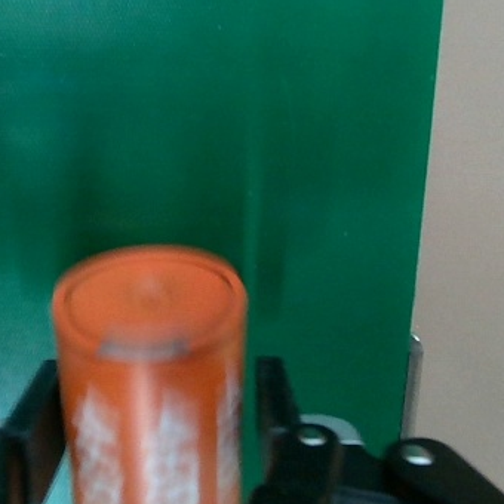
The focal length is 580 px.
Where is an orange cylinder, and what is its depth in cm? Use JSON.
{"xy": [147, 316], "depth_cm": 12.8}
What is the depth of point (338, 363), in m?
0.181
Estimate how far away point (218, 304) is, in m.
0.132
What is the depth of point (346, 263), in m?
0.174
